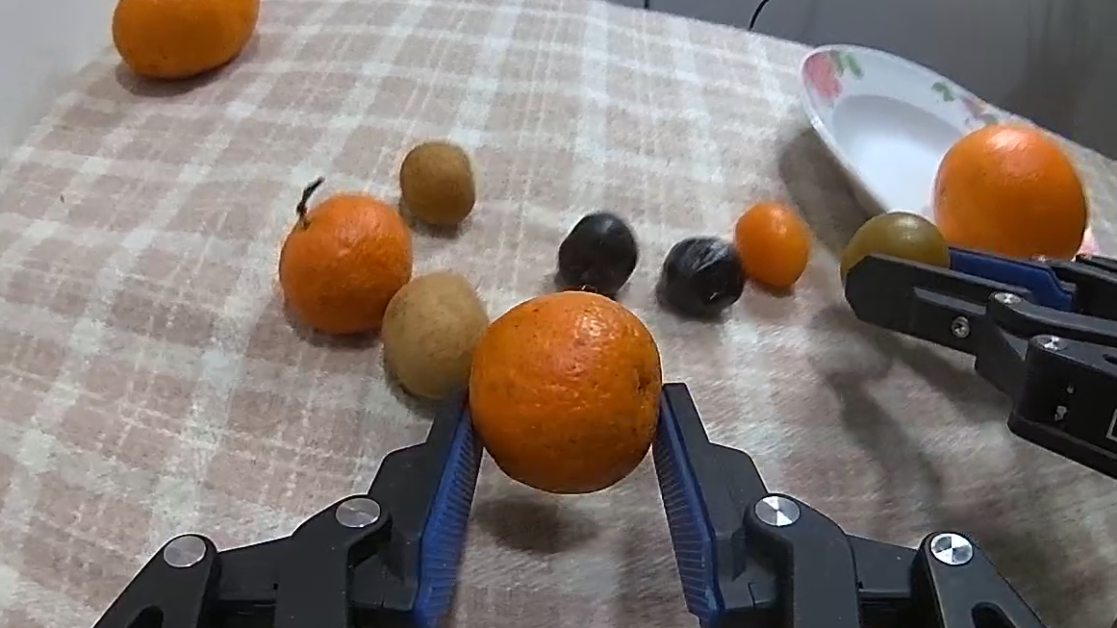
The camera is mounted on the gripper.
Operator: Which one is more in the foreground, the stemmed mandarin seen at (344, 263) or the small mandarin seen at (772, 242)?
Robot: the stemmed mandarin
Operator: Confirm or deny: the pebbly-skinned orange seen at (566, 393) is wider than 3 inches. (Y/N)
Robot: N
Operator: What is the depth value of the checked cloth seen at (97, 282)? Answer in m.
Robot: approximately 0.139 meters
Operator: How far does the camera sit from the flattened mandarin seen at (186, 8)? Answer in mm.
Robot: approximately 193 millimeters
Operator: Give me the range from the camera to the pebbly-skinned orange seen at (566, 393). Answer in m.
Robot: approximately 0.095 meters
